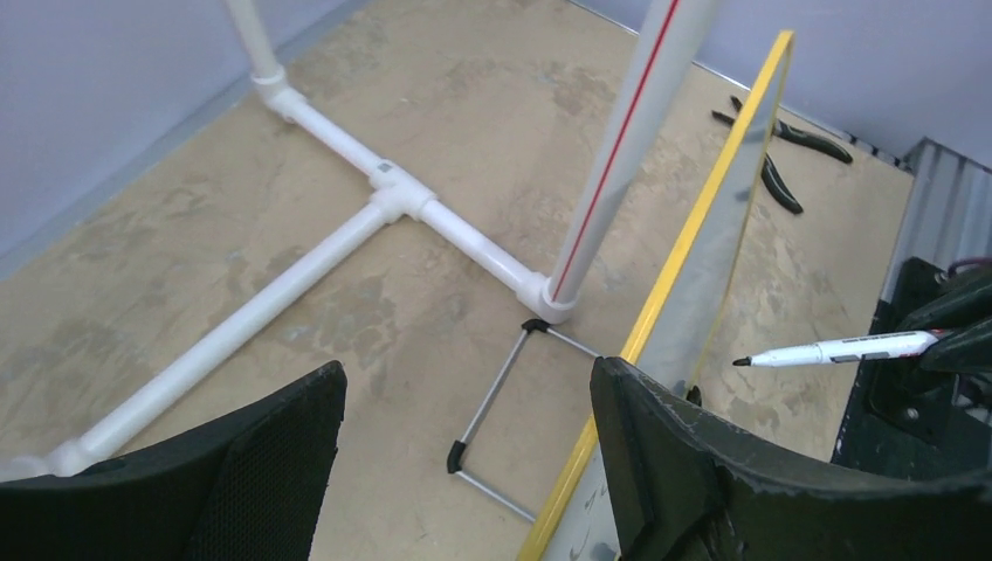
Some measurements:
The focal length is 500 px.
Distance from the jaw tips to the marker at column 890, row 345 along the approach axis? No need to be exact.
4 centimetres from the fingertips.
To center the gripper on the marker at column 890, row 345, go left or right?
My answer: right.
